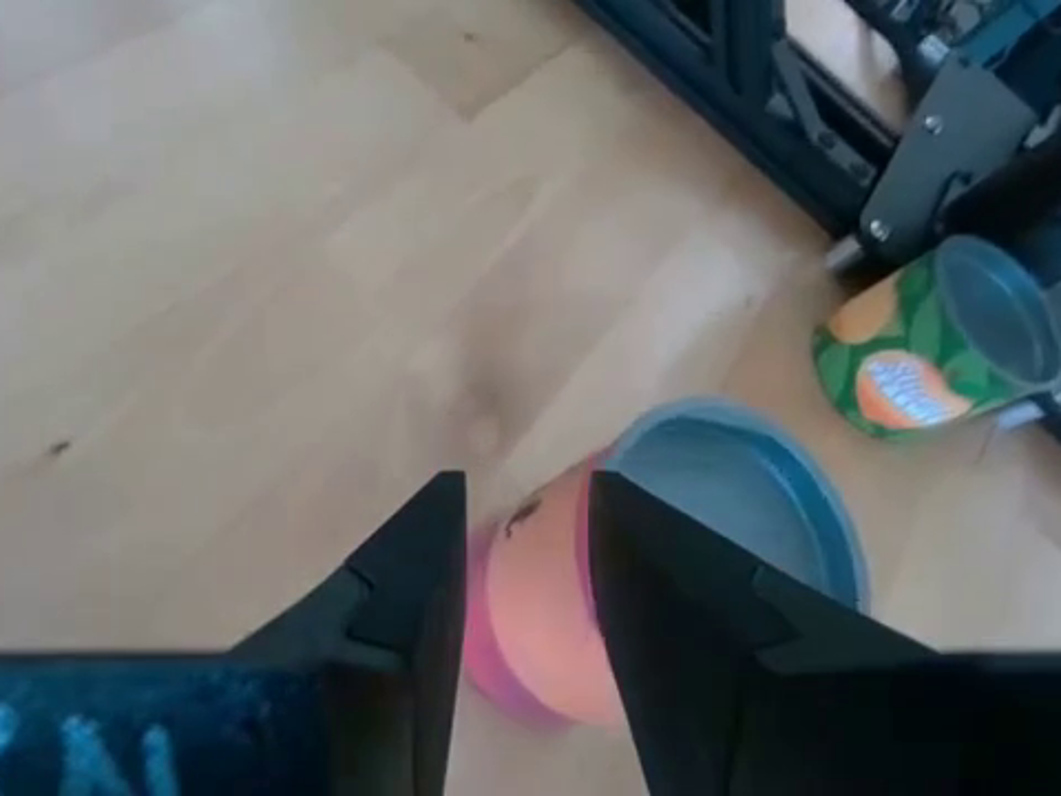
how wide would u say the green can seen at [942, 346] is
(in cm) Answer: 6.0 cm
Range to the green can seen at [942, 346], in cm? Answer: 25.3 cm
